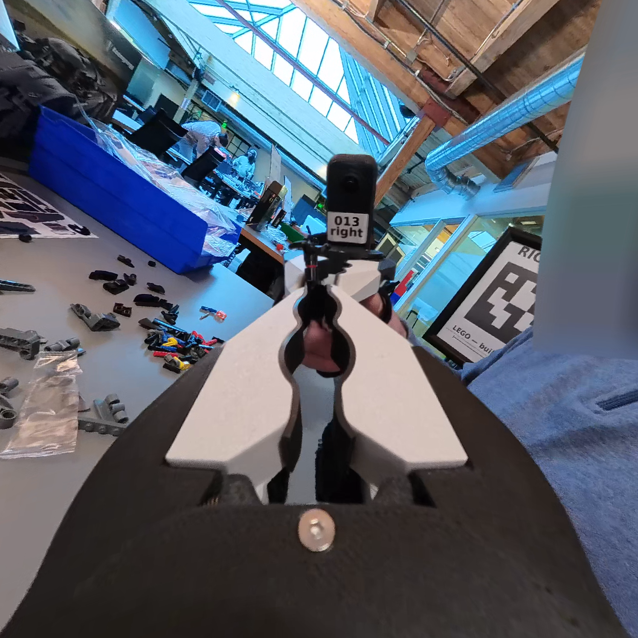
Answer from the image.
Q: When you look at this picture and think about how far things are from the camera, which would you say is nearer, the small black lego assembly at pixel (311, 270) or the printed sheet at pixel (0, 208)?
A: the small black lego assembly
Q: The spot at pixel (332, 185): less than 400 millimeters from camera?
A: yes
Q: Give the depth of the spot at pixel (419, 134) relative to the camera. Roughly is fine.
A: 383 centimeters
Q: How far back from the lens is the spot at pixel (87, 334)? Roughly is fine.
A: 27 centimeters
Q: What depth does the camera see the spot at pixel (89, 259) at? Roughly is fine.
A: 37 centimeters
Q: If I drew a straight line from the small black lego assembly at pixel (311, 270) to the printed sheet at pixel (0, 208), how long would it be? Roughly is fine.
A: 43 centimeters
